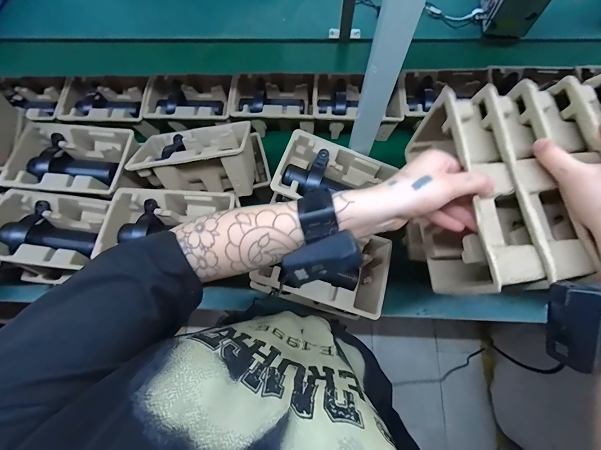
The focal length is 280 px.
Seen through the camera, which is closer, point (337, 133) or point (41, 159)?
point (41, 159)

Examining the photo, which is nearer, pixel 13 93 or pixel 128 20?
pixel 13 93

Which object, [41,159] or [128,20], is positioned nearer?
[41,159]

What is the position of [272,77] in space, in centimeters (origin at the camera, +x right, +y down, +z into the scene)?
(-7.6, -40.6, 75.4)

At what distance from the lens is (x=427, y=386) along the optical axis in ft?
3.911

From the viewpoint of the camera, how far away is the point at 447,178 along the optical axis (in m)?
0.256

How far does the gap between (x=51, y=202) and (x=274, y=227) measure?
1.760ft

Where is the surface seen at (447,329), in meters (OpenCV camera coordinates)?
(0.673, 0.479, 1.262)

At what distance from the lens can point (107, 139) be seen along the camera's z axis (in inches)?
22.09

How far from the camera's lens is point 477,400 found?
1.133 meters

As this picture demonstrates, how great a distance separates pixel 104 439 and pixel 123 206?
46.4cm

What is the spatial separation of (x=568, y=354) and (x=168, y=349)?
33.8cm

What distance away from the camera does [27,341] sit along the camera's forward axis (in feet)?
0.586

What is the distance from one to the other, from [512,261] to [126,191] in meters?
0.592

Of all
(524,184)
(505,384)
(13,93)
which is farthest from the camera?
(505,384)

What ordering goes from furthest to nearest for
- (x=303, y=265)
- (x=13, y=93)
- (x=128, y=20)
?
(x=128, y=20)
(x=13, y=93)
(x=303, y=265)

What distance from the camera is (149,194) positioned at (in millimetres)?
510

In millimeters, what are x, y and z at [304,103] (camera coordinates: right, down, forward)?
(10, -330, 745)

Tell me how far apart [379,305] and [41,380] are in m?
0.417

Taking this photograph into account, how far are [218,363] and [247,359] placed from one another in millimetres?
34

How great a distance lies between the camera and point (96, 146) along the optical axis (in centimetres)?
56.8

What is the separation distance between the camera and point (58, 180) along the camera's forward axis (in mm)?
513

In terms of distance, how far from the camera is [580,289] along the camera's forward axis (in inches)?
8.80
